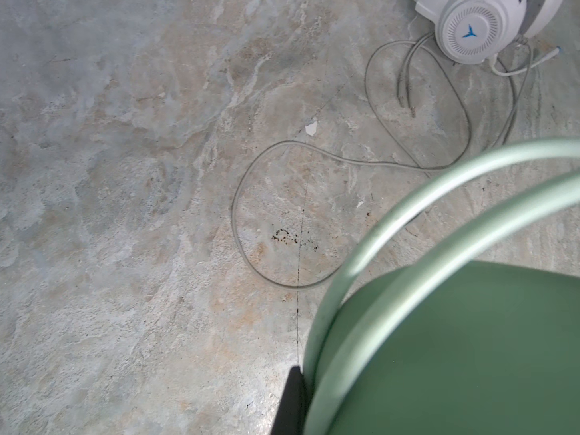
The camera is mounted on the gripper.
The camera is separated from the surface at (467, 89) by 38.4 cm.
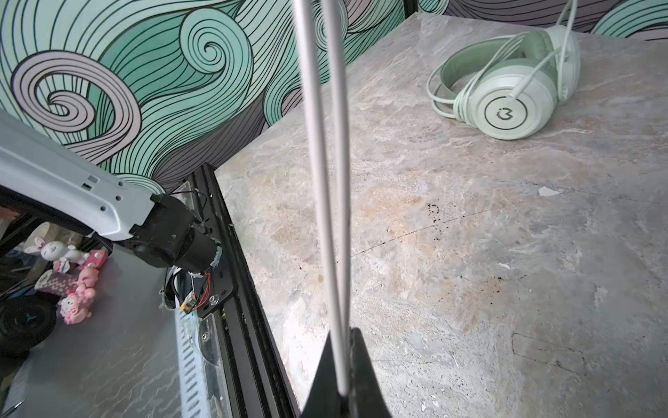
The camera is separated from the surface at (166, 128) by 56.6 cm.
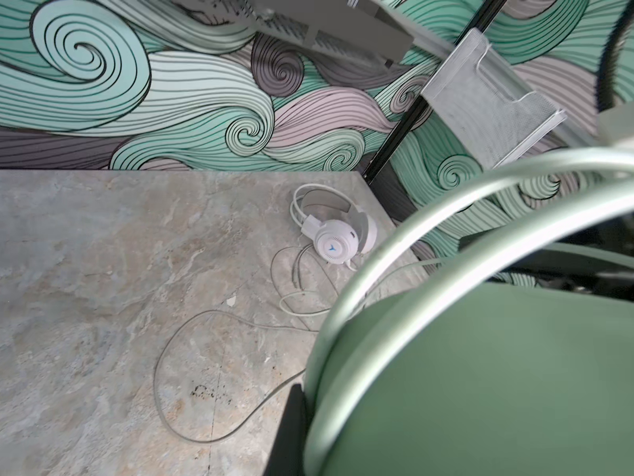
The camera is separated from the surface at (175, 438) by 33.3 cm.
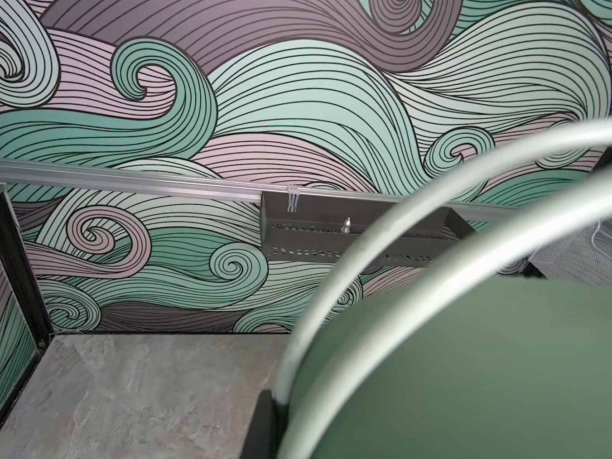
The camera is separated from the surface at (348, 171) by 63.1 cm.
